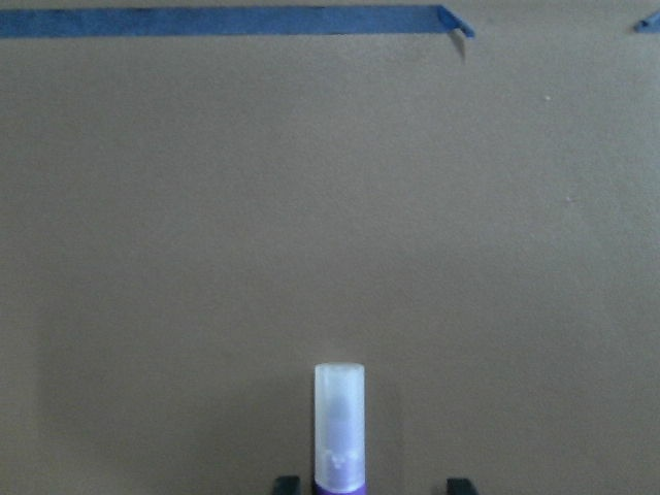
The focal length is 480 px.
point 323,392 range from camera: 16 centimetres.
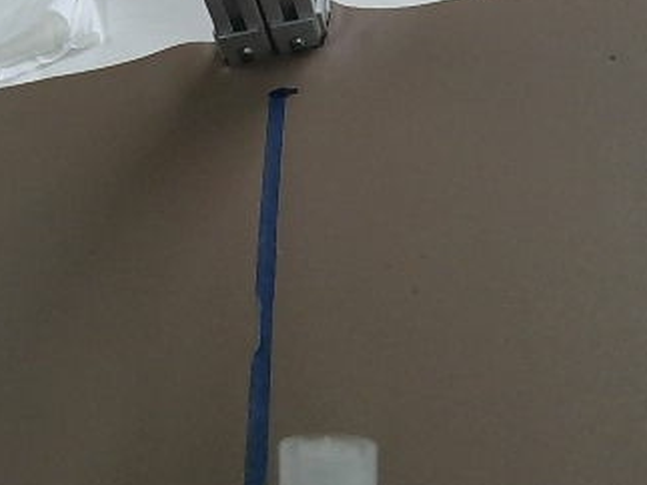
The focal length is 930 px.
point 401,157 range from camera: 50 centimetres.
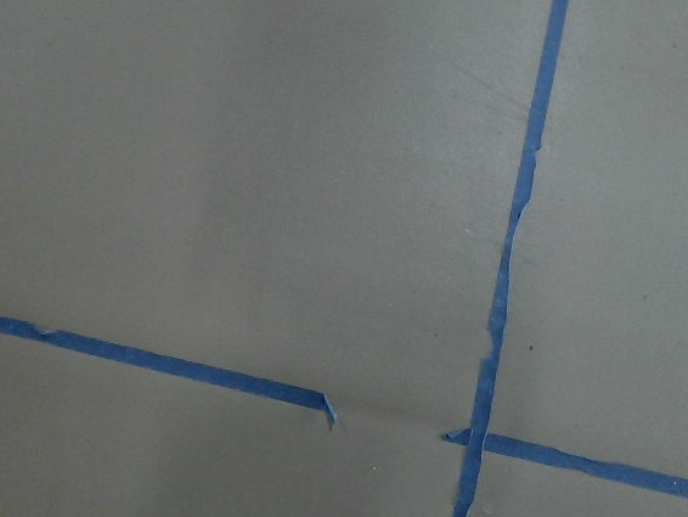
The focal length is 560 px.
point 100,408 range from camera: 33 centimetres.
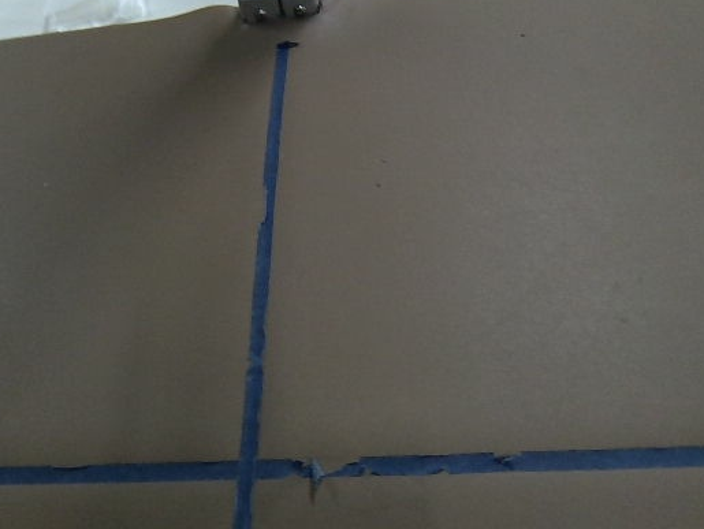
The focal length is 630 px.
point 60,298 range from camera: 40 centimetres.
